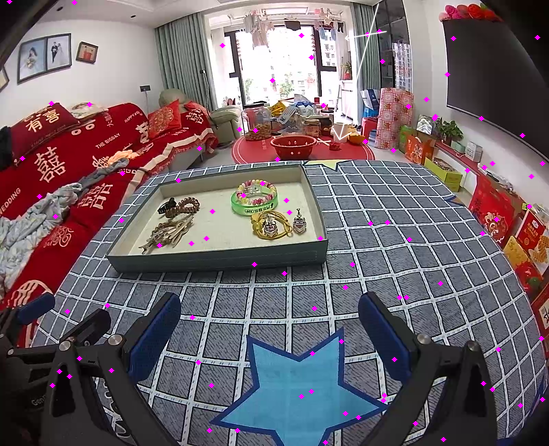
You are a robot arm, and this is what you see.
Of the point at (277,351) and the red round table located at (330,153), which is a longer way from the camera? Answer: red round table located at (330,153)
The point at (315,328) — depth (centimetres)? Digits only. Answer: 17.3
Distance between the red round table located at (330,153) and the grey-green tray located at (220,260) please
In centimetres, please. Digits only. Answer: 77.1
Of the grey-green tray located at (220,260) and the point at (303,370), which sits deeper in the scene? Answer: grey-green tray located at (220,260)
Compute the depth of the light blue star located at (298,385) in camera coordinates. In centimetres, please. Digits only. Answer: 13.5
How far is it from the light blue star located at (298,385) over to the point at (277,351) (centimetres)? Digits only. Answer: 3.6
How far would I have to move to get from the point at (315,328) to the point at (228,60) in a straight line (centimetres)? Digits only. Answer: 500.5
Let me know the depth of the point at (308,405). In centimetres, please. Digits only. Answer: 12.0
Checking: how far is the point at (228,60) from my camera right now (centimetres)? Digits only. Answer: 331.4
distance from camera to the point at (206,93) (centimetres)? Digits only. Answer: 264.2
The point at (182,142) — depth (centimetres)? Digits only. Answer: 152.4
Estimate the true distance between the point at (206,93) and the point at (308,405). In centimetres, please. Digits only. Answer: 357.0
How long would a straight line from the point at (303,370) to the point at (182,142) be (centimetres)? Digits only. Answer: 179.1
